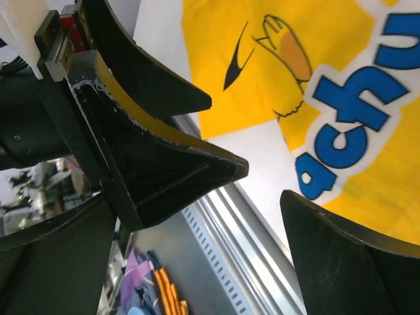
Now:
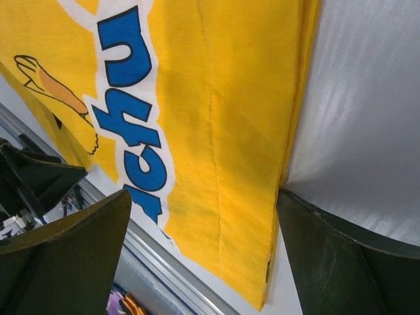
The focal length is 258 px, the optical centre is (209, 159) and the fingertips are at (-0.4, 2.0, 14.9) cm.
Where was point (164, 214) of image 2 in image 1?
[333, 191]
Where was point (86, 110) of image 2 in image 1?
[309, 78]
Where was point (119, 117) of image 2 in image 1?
[354, 93]
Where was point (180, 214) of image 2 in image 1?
[351, 197]
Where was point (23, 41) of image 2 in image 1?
[285, 8]
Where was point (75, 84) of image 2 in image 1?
[321, 53]
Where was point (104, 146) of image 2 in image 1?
[303, 113]
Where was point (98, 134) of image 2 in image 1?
[303, 102]
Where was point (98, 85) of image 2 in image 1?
[356, 60]
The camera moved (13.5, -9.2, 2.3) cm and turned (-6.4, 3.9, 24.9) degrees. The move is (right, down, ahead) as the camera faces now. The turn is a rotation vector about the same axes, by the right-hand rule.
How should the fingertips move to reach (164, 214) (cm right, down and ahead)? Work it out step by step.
Match in image 1: (333, 191)
Lens distortion: small
Without the rotation = (333, 191) rotated by (6.4, -3.9, -24.9) degrees = (309, 112)
Disparity in x = 309 - 164 = 145 px
Pixels from centre = 309 - 209 = 100 px
Depth = (focal length × move right - pixels from centre × move ahead) / disparity = (258 × 13.5 - 100 × 2.3) / 145 = (3483 - 230) / 145 = 3253 / 145 = 22.4 cm
Right of the camera = (x - centre x) × depth / focal length = (164 - 209) × 22.4 / 258 = -3.9 cm
Down from the camera = (y - centre y) × depth / focal length = (214 - 159) × 22.4 / 258 = 4.8 cm
From the fingertips = (right, down, depth) - fingertips = (-3.9, 4.8, 22.4) - (-0.4, 2.0, 14.9) = (-3.5, 2.8, 7.5) cm
Between the fingers? no
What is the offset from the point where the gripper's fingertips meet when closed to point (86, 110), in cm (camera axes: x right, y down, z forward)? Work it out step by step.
Match in image 1: (309, 78)
Lens distortion: small
Without the rotation = (309, 78) rotated by (6.4, -3.9, -24.9) degrees = (244, 15)
Disparity in x = 244 - 86 = 158 px
Pixels from centre = 244 - 209 = 35 px
Depth = (focal length × move right - pixels from centre × move ahead) / disparity = (258 × 13.5 - 35 × 2.3) / 158 = (3483 - 80.5) / 158 = 3402.5 / 158 = 21.5 cm
Right of the camera = (x - centre x) × depth / focal length = (86 - 209) × 21.5 / 258 = -10.2 cm
Down from the camera = (y - centre y) × depth / focal length = (110 - 159) × 21.5 / 258 = -4.1 cm
From the fingertips = (right, down, depth) - fingertips = (-10.2, -4.1, 21.5) - (-0.4, 2.0, 14.9) = (-9.8, -6.1, 6.6) cm
Between the fingers? no
